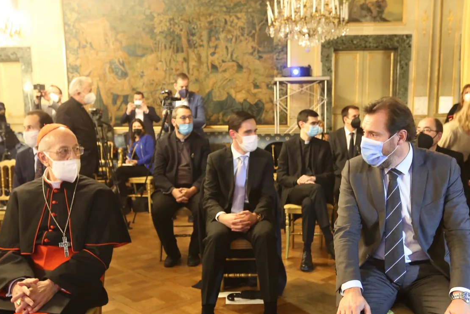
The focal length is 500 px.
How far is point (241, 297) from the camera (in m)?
3.471
